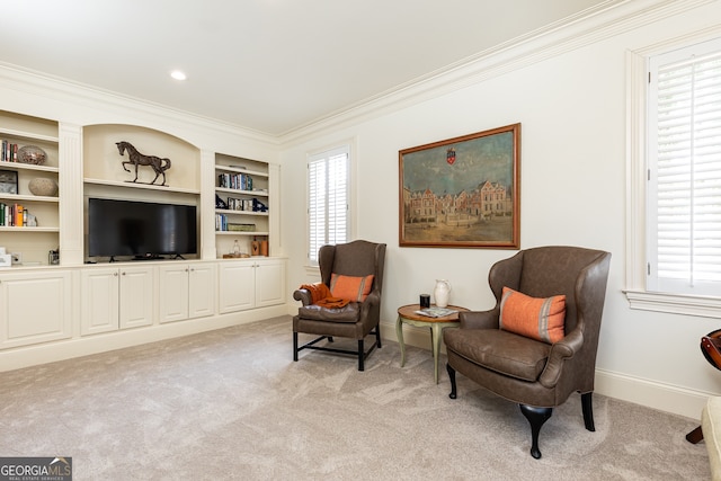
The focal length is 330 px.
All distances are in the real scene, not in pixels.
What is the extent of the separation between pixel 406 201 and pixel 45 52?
11.6ft

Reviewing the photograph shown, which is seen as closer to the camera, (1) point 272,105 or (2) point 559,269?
(2) point 559,269

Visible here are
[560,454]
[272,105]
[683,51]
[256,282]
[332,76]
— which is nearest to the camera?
[560,454]

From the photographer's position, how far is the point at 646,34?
2270mm

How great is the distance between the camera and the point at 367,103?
394 cm

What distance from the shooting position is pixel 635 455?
1.77 metres

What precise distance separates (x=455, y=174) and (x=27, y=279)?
4185mm

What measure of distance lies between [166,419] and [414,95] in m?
3.57

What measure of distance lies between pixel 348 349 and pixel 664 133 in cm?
312

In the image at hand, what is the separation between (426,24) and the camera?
2535 mm

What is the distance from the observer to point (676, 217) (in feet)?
7.07

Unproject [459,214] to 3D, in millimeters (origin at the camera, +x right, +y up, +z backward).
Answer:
(952, 250, -3201)

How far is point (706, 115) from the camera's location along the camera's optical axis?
6.75ft

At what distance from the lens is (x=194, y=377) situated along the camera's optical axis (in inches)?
112

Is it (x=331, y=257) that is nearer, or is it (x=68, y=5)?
(x=68, y=5)

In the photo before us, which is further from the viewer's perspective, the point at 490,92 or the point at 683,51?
the point at 490,92

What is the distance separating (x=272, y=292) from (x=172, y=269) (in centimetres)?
144

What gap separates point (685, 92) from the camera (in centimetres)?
213

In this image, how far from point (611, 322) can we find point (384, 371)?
178 centimetres

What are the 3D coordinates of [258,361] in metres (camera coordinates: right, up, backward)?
(-0.99, -1.17, -3.21)

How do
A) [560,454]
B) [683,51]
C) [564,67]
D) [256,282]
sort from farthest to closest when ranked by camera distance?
1. [256,282]
2. [564,67]
3. [683,51]
4. [560,454]

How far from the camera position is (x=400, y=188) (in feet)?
12.1

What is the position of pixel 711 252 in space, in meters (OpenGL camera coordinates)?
(2.16, -0.08, -2.04)
